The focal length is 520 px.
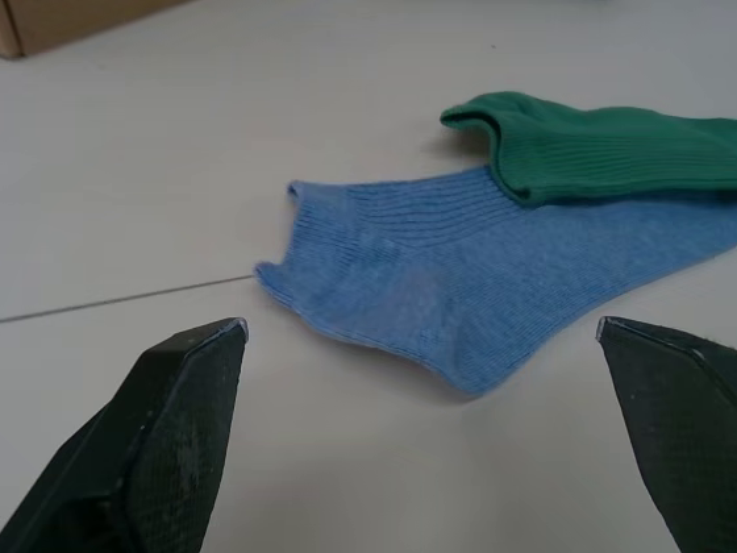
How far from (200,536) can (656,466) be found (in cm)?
7.1

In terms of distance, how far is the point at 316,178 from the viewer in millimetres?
224

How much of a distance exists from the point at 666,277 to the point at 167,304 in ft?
0.59

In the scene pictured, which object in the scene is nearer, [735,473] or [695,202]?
[735,473]

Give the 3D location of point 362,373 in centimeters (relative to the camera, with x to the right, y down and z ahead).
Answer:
(-0.2, 2.8, 15.1)

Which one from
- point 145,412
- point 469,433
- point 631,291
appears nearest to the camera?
point 145,412

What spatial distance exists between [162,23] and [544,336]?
1.016 ft

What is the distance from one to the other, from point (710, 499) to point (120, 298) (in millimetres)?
163

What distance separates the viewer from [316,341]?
0.16 metres

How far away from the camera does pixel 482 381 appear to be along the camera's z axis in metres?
0.15

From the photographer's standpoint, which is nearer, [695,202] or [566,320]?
[566,320]

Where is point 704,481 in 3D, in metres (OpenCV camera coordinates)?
(0.046, 0.028, 0.069)

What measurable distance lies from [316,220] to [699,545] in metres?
0.14

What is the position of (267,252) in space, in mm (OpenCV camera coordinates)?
(-37, -9, 190)

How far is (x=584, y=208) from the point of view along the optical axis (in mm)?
213

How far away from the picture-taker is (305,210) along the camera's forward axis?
186 mm

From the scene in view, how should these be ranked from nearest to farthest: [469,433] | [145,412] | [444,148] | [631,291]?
[145,412]
[469,433]
[631,291]
[444,148]

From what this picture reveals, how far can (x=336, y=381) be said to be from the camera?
0.485 feet

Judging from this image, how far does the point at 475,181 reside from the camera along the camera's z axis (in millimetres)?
213

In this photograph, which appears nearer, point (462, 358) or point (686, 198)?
point (462, 358)

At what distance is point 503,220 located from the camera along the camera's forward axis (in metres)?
0.20

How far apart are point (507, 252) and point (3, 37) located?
0.855ft

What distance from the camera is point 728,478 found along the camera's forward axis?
0.07 metres
